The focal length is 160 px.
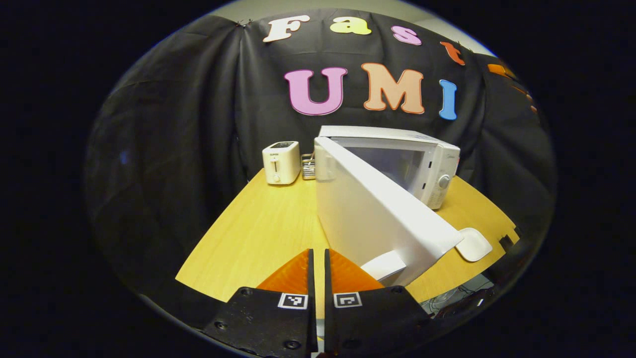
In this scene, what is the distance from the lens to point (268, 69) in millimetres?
606

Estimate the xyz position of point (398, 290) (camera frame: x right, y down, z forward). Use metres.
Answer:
(0.046, 0.071, 0.061)

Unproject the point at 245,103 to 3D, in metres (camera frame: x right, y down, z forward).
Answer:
(-0.382, -0.474, 0.688)

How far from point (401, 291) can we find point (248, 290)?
0.09m

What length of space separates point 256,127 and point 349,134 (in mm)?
603

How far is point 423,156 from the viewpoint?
1.218 feet

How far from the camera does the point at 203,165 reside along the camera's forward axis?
1.859 feet

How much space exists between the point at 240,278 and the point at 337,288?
0.28 m

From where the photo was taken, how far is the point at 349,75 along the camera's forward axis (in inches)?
23.29

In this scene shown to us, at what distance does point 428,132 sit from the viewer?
67.9 cm

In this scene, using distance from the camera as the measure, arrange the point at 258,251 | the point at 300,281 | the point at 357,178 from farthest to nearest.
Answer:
the point at 258,251 > the point at 357,178 > the point at 300,281

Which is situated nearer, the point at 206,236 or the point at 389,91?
the point at 206,236

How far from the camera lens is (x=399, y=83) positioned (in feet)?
1.85

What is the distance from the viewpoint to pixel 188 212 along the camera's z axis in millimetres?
466

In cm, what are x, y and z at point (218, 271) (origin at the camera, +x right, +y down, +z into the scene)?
(-21.7, 22.4, 24.4)

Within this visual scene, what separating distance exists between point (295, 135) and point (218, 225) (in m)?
0.61

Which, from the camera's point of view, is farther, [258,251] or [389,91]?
[389,91]

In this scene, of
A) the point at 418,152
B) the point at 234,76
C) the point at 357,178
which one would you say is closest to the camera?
the point at 357,178

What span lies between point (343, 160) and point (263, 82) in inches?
30.32

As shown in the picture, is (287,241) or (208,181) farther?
(208,181)

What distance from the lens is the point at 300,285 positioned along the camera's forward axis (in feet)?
0.26

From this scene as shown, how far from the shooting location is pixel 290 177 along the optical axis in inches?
25.27

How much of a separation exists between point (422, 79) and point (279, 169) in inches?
34.95
